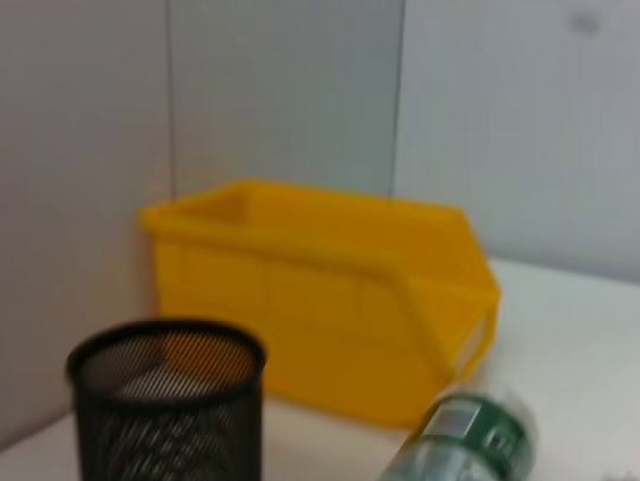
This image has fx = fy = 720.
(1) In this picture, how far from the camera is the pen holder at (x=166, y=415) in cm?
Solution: ~27.4cm.
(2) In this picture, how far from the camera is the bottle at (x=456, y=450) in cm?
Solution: ~32.8cm.
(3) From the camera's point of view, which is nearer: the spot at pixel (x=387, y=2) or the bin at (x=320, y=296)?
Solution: The bin at (x=320, y=296).
